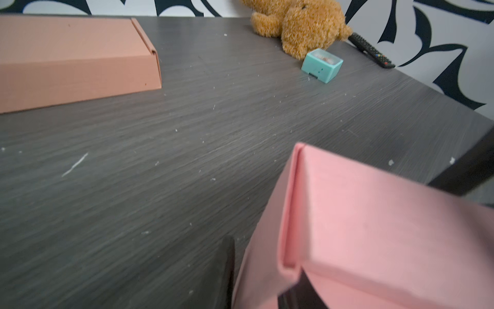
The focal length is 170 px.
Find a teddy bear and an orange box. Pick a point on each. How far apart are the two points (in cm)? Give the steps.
Teddy bear: at (307, 23), depth ≈ 35.0 cm
Orange box: at (69, 59), depth ≈ 16.3 cm
Offset across the image ≈ 32.4 cm
Depth offset = 35.0 - 16.3 = 18.7 cm
Straight-line distance = √(offset across the image² + depth offset²) = √(32.4² + 18.7²) = 37.4 cm
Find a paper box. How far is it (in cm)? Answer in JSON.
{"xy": [388, 243], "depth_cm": 5.5}
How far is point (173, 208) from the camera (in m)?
0.14
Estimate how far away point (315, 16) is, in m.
0.35
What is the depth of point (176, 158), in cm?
16.6
